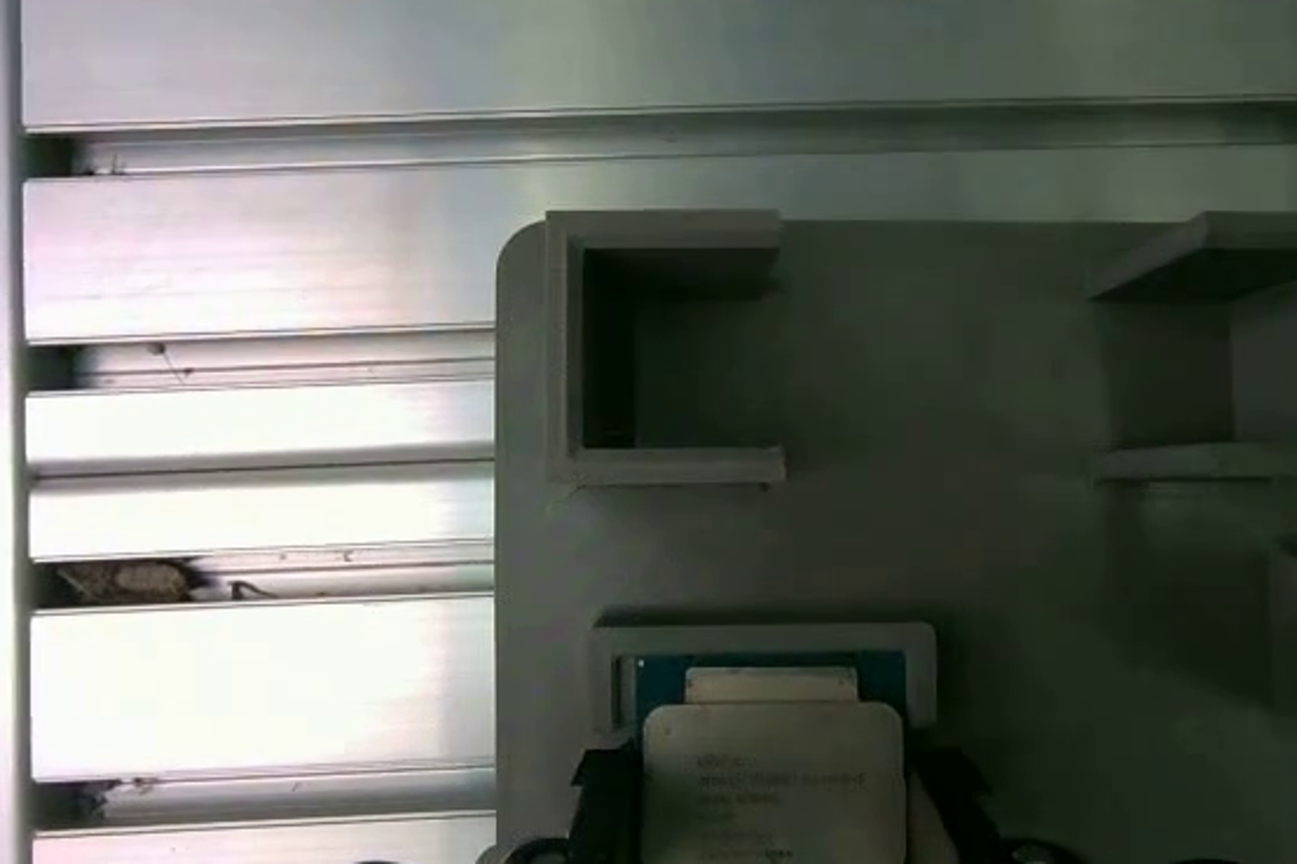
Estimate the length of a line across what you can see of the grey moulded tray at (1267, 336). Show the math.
Physical span ≈ 3.8 cm
Edge pixels: (1256, 215), (1263, 477)
Span in pixels = √((1263 − 1256)² + (477 − 215)²) = 262 px
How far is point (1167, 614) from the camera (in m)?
0.168
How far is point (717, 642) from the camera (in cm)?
15.3
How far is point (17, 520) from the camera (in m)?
0.168
